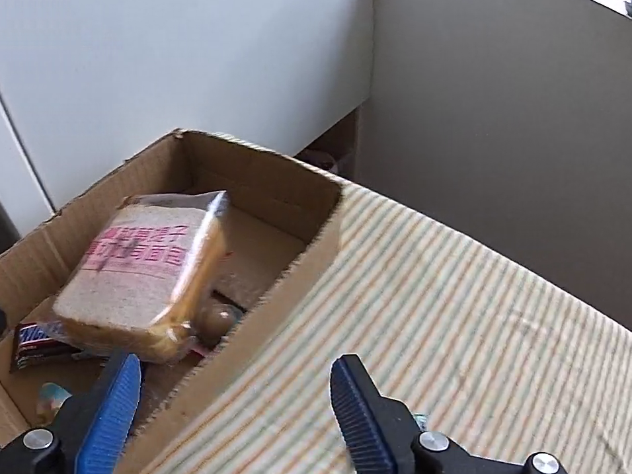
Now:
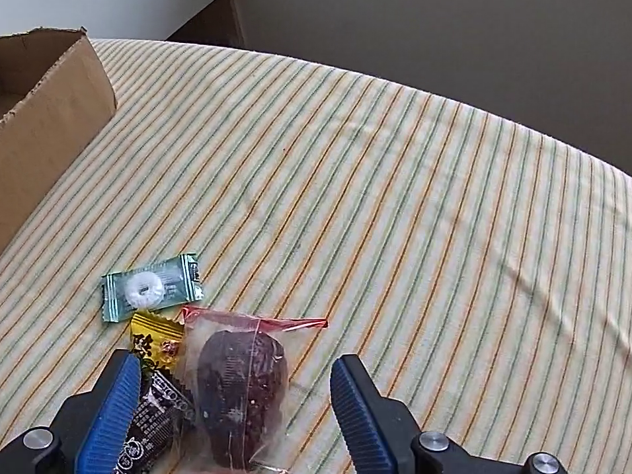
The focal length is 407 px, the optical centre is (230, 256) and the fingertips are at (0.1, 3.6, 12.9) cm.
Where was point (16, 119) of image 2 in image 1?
[296, 271]
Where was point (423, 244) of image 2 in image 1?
[560, 420]
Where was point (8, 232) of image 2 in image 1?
[243, 361]
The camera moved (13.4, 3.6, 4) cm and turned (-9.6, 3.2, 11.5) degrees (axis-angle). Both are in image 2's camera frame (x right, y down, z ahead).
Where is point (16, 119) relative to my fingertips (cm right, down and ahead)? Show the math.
In image 1: (296, 271)
Lens distortion: too large to triangulate
Depth: about 18.2 cm
Right of the camera: about -11.2 cm
Down from the camera: about -7.1 cm
From the fingertips = (right, down, depth) - fingertips = (-11.2, -7.1, 18.2) - (0.1, 3.6, 12.9) = (-11.3, -10.7, 5.3) cm
Is that point where the fingertips would close? no
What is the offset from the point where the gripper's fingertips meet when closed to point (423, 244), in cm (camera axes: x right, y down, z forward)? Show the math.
In image 1: (560, 420)
Lens distortion: too large to triangulate
Depth: about 16.9 cm
Right of the camera: about 8.7 cm
Down from the camera: about -0.5 cm
From the fingertips = (right, down, depth) - fingertips = (8.7, -0.5, 16.9) - (0.1, 3.6, 12.9) = (8.6, -4.1, 4.0) cm
Is that point where the fingertips would close? no
